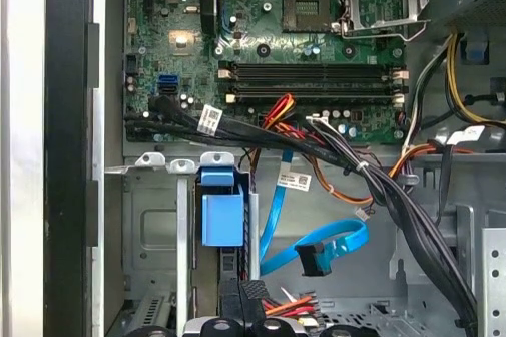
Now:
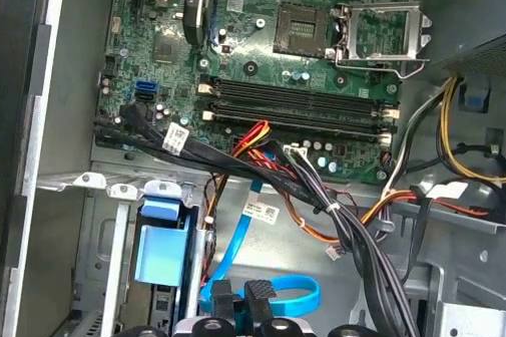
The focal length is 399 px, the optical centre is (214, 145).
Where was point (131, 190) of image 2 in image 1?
[188, 163]
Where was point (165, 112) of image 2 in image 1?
[190, 101]
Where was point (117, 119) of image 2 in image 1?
[146, 114]
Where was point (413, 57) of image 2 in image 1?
[414, 20]
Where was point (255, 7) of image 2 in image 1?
out of view
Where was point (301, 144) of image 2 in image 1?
[320, 115]
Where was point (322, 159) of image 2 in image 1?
[341, 127]
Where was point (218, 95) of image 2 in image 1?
[237, 79]
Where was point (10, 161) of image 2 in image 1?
[80, 149]
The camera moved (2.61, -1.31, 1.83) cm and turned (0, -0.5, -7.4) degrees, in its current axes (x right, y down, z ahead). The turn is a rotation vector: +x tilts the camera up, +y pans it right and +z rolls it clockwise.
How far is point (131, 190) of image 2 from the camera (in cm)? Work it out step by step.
In image 1: (188, 163)
Lens distortion: small
Without the rotation = (188, 163) rotated by (0, 0.5, 7.4) degrees = (189, 160)
Disparity in x = 189 − 131 = 58 px
Pixels from centre = 189 − 214 = -25 px
Depth = (focal length × move right − pixels from centre × move ahead) / disparity = (399 × 2.61 − (-25) × 1.83) / 58 = (1041.39 − (-45.75)) / 58 = 1087.14 / 58 = 18.7 cm
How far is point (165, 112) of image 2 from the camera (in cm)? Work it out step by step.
In image 1: (190, 101)
Lens distortion: small
Without the rotation = (190, 101) rotated by (0, 0.5, 7.4) degrees = (199, 99)
Disparity in x = 199 − 165 = 34 px
Pixels from centre = 199 − 214 = -15 px
Depth = (focal length × move right − pixels from centre × move ahead) / disparity = (399 × 2.61 − (-15) × 1.83) / 34 = (1041.39 − (-27.45)) / 34 = 1068.84 / 34 = 31.4 cm
